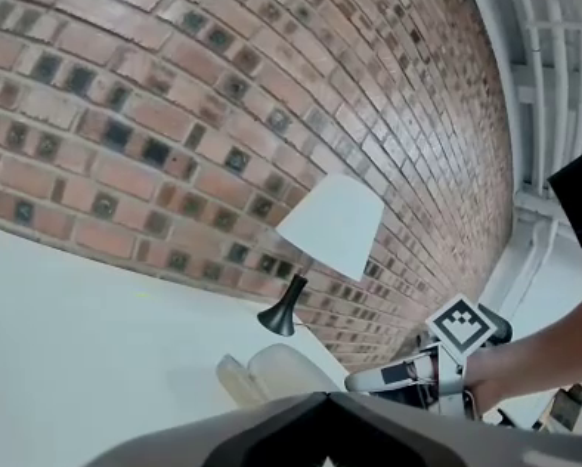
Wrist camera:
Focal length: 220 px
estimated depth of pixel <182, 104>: 15 inches
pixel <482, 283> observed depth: 72 inches
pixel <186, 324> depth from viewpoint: 14 inches
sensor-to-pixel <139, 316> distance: 12 inches
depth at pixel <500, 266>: 77 inches
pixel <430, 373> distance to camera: 7 inches
